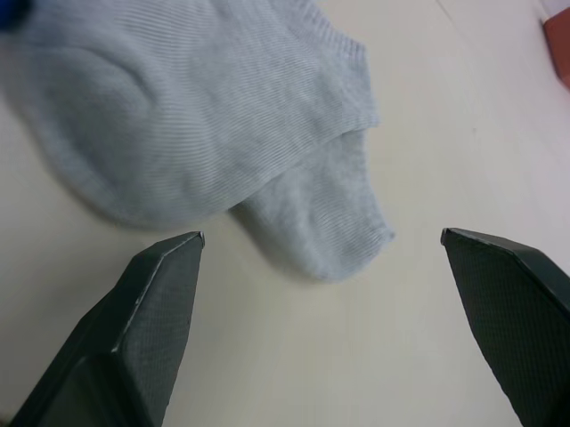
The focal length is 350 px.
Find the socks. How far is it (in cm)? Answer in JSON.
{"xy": [206, 133], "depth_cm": 10.9}
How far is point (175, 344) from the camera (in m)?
0.077
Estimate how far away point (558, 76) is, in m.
0.446
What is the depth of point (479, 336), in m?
0.084
